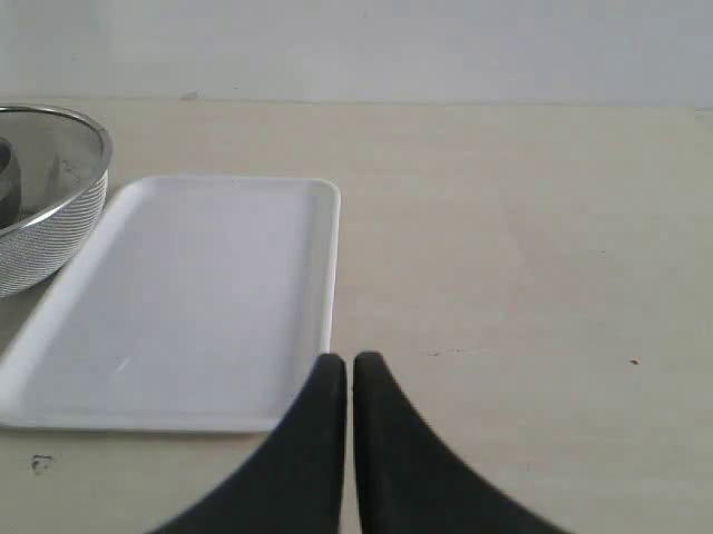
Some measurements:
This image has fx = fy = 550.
Work out how far point (410,38) is from point (520,233). Answer in inches. Just the number. Answer: 11.0
does the camera sit more than 14 inches from point (225,27) Answer: Yes
Straight-line distance, point (544,273) to point (115,58)? Answer in inches. Just the number. Answer: 20.8
Which is the more faraway one, point (520,233) or point (115,58)? Answer: point (115,58)
Between point (410,38) and point (544,273), which is nearer the lens? Answer: point (544,273)
Between point (261,254) and point (197,441), which is nearer the lens? Answer: point (197,441)
